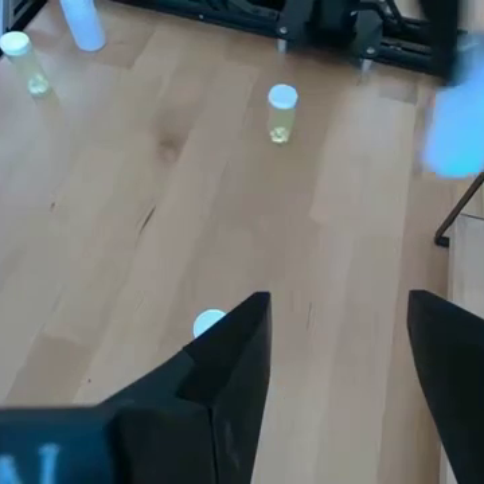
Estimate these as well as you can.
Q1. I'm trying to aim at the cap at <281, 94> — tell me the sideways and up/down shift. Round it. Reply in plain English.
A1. 3 centimetres left and 4 centimetres up to line up with the cap at <281, 94>.

